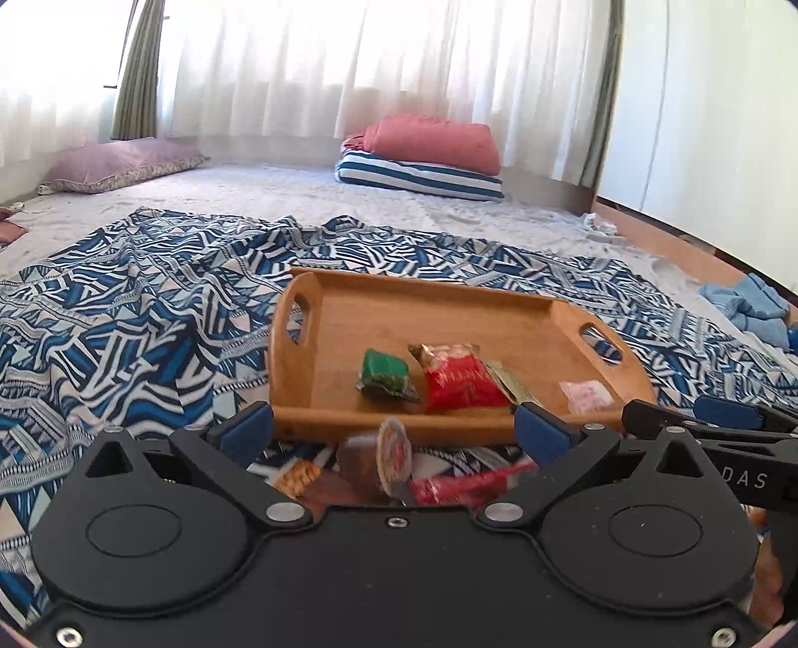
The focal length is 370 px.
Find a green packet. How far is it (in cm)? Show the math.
Pixel: (385, 372)
Opposite edges: (359, 370), (413, 385)
Apparent span = sqrt((413 - 359)**2 + (385 - 370)**2) = 56 px
Real span ~ 4.1 cm
Distance = focal length * real span / apparent span = 370 * 4.1 / 56 = 27.1 cm
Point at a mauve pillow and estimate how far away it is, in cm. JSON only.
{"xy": [118, 164], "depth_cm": 96.0}
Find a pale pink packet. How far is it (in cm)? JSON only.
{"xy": [586, 396], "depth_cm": 28.7}
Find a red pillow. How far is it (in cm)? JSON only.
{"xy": [429, 141], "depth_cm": 132.4}
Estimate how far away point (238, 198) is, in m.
0.870
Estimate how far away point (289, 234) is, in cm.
56.4
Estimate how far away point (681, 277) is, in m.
0.918
